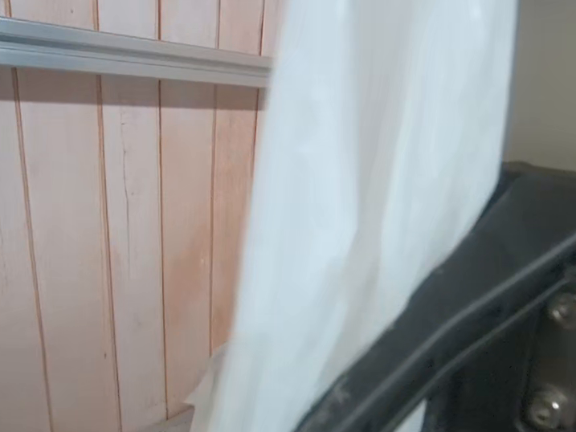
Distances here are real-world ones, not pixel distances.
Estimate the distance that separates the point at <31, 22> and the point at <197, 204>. My estimate is 25.0 cm.
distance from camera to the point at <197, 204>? About 63.2 cm.
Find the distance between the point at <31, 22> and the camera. Looks like 42.6 cm.
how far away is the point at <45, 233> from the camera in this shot 50.4 cm, roughly.
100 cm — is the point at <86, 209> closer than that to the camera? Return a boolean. true
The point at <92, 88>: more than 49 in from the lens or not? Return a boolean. false
